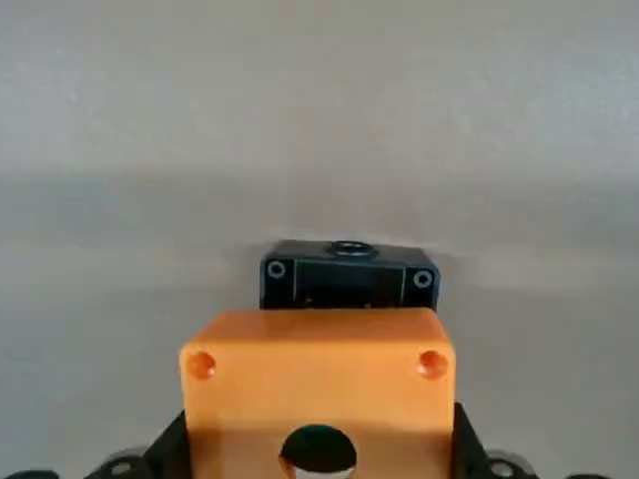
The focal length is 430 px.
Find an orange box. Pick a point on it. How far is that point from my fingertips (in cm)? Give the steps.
Where the fingertips would meet: pixel (328, 411), depth: about 15.6 cm
Orange box: pixel (365, 377), depth: about 11.7 cm
Ahead = object depth - fingertip depth = 11.7 - 15.6 = -3.9 cm
Right of the fingertips: about 1.2 cm
Down from the fingertips: about -2.2 cm
Straight-line distance = sqrt(ahead^2 + right^2 + down^2) = sqrt((-3.9)^2 + 1.2^2 + (-2.2)^2) = 4.6 cm
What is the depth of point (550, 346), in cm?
20.7
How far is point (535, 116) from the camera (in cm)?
18.0
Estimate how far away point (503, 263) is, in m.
0.197
